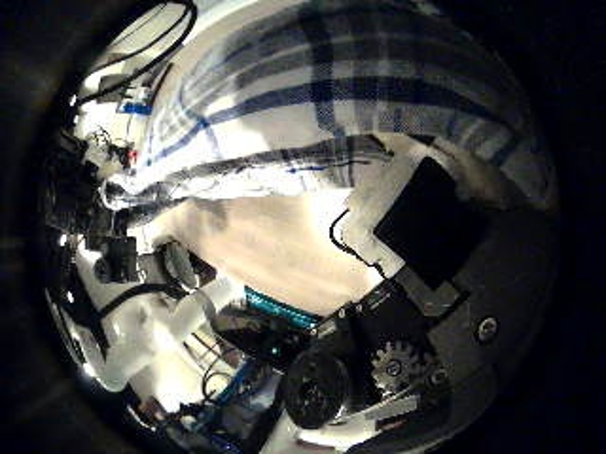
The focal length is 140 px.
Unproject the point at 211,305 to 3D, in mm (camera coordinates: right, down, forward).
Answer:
(-257, 245, 346)

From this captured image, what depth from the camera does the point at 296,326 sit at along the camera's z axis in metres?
0.413

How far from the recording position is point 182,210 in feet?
1.233

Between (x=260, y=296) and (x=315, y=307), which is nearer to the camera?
(x=315, y=307)

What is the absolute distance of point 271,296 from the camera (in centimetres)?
30.2

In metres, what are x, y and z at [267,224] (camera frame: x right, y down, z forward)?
(-0.056, 0.002, 0.266)

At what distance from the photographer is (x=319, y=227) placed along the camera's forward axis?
9.12 inches

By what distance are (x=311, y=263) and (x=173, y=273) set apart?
1796 millimetres

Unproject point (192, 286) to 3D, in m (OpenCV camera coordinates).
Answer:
(-1.039, 0.625, 1.131)

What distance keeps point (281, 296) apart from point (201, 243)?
271mm

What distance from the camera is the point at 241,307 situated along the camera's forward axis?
48.7 cm

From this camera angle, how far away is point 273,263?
28.0 centimetres

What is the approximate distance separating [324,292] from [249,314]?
395 millimetres

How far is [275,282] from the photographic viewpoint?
28.9 centimetres

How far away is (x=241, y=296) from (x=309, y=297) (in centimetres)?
31.7

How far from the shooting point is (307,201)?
0.755 feet

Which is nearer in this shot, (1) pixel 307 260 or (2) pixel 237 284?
(1) pixel 307 260

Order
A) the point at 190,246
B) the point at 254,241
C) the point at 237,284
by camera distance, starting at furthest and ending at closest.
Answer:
1. the point at 237,284
2. the point at 190,246
3. the point at 254,241

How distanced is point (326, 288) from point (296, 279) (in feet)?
0.199

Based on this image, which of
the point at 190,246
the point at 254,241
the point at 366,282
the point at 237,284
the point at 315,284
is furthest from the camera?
the point at 237,284

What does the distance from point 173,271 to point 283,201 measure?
5.874 ft

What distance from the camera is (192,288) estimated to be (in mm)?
1140

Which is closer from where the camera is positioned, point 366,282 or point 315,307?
point 366,282
